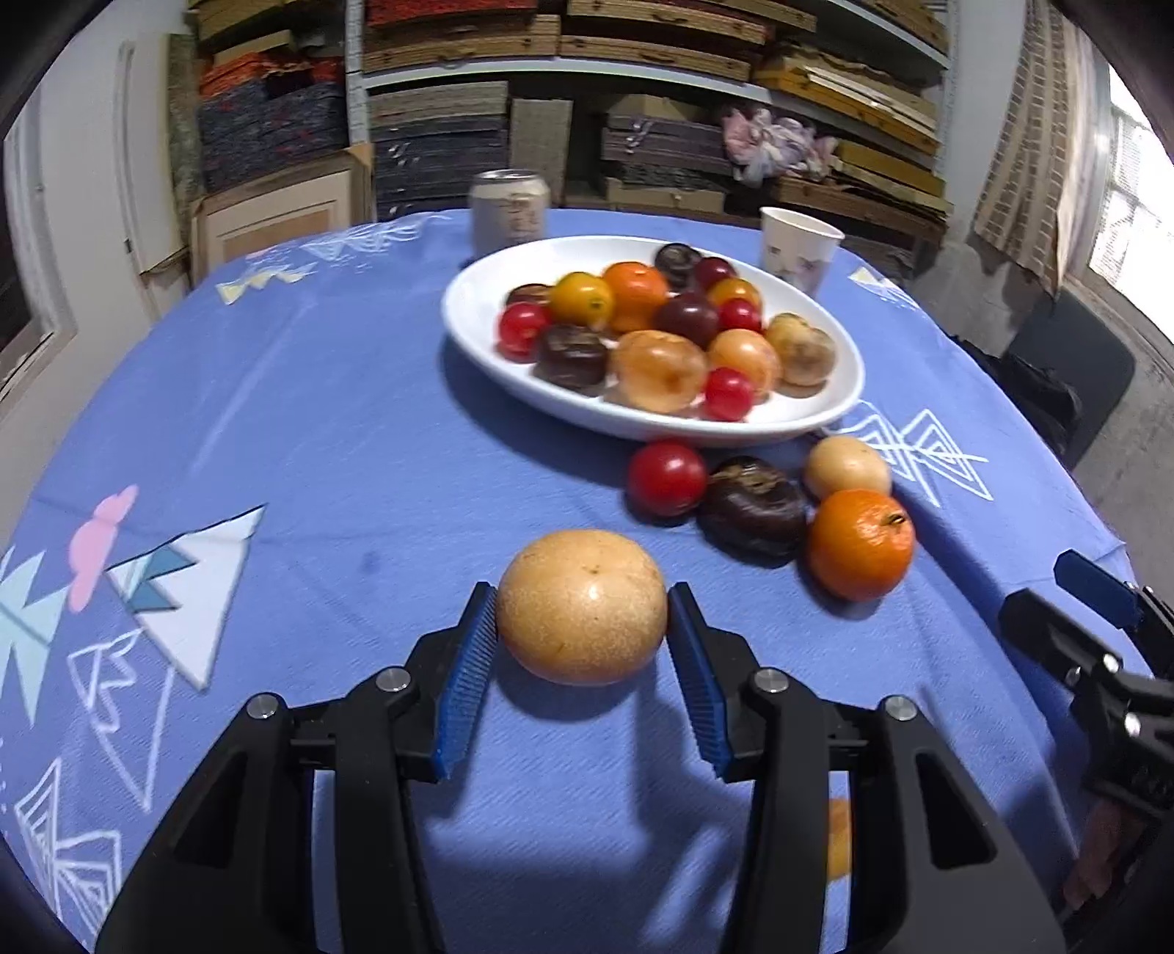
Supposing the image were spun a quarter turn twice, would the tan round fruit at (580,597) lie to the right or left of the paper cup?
Right
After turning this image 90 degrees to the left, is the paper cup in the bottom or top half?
Top
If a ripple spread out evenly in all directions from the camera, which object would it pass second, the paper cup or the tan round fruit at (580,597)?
The paper cup
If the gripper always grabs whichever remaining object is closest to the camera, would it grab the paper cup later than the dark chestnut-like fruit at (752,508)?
Yes
